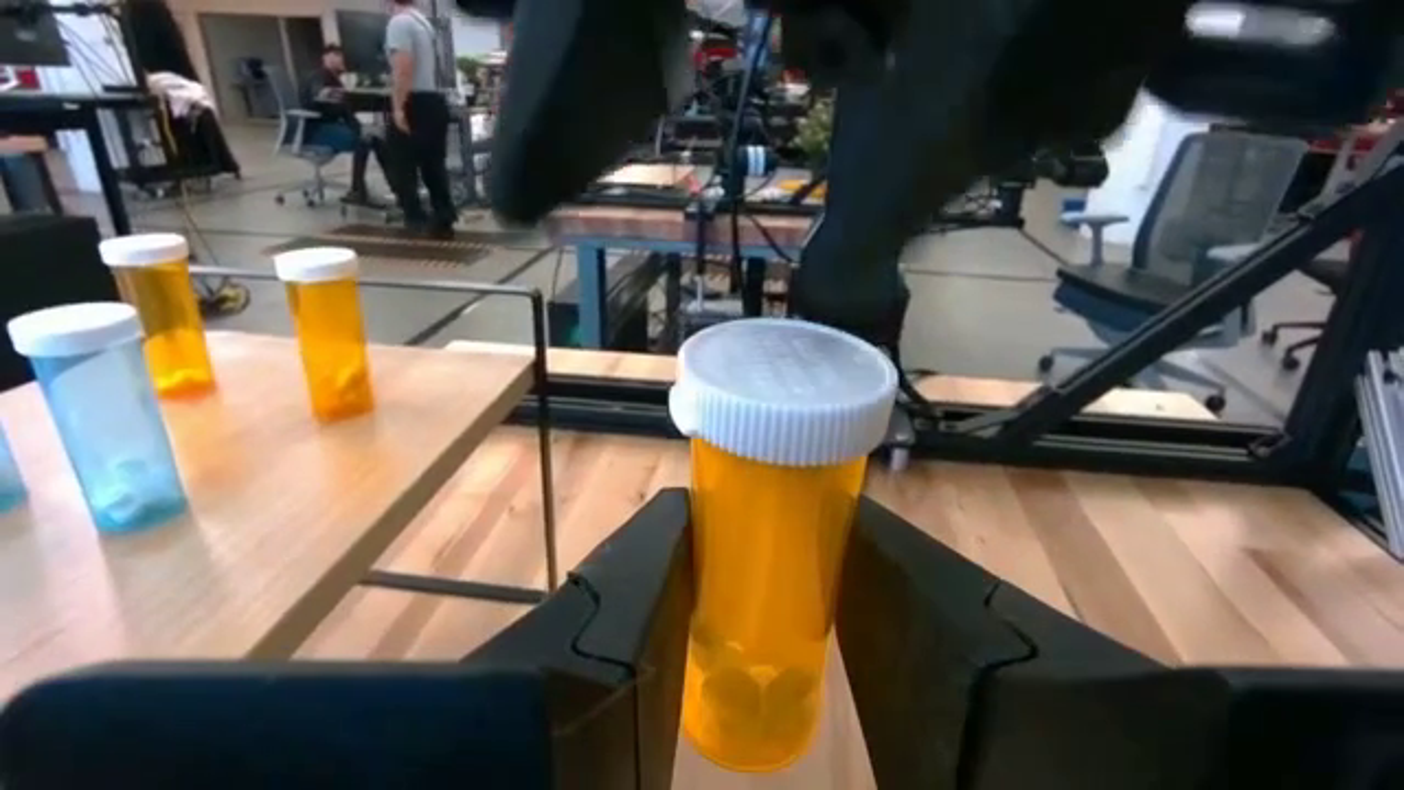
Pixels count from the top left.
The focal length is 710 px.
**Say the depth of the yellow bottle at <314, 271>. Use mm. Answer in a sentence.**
The range from the camera to the yellow bottle at <314, 271> is 257 mm.

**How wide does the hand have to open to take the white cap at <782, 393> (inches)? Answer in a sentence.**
A gripper closing on the white cap at <782, 393> needs an opening of about 1.0 in.

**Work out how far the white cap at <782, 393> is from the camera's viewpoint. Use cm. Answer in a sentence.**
The depth of the white cap at <782, 393> is 8.3 cm.

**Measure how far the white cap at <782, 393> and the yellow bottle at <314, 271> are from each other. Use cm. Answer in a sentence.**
The white cap at <782, 393> and the yellow bottle at <314, 271> sit about 23.5 cm from each other.

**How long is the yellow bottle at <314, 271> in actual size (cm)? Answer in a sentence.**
The overall length of the yellow bottle at <314, 271> works out to 6.5 cm.

